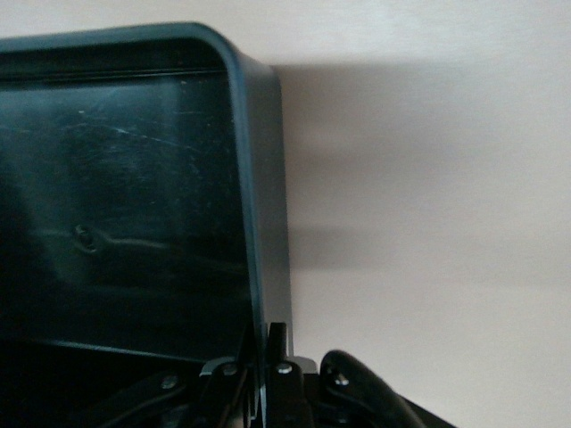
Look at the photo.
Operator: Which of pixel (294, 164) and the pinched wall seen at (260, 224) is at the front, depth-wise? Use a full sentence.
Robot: Weighing pixel (294, 164) against the pinched wall seen at (260, 224) for camera distance, the nearer is the pinched wall seen at (260, 224).
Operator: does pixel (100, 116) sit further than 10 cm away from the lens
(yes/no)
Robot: yes
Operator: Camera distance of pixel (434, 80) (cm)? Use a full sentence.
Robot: The camera is separated from pixel (434, 80) by 18.8 cm.
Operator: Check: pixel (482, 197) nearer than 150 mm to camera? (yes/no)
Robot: no
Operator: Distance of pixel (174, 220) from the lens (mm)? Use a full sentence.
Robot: From the lens, pixel (174, 220) is about 236 mm away.
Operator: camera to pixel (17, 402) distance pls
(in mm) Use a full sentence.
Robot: Relative to the camera, pixel (17, 402) sits at a depth of 231 mm.
